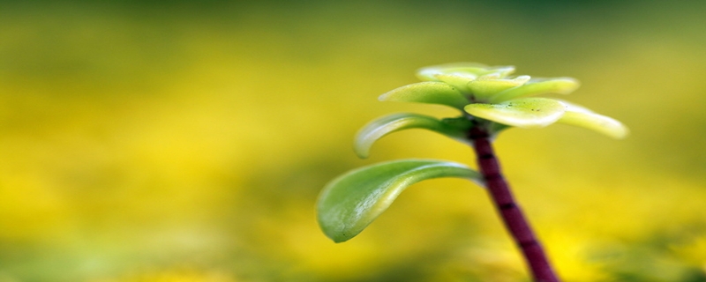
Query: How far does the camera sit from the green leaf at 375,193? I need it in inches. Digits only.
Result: 4.9
